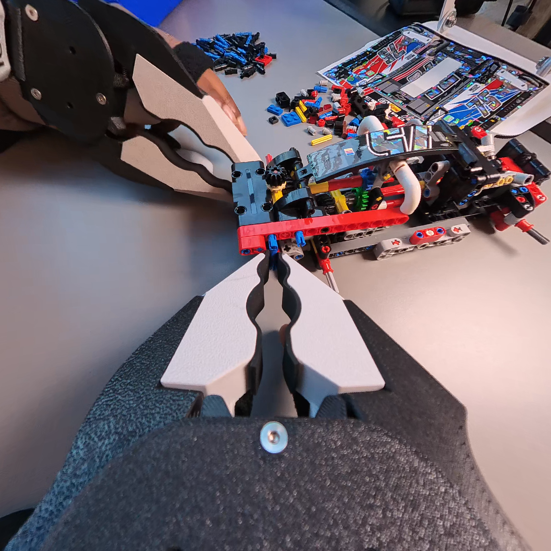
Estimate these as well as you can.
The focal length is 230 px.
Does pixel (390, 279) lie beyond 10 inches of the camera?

no

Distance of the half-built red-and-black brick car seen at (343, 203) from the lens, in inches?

5.8 inches, roughly.

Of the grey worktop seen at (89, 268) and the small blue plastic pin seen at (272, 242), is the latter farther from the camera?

no

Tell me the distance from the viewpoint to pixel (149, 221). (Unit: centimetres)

That's 19.6 centimetres.

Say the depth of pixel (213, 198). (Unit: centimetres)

Depth: 18.9 centimetres.

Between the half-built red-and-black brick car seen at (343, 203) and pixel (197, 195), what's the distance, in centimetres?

It's about 11.5 centimetres.

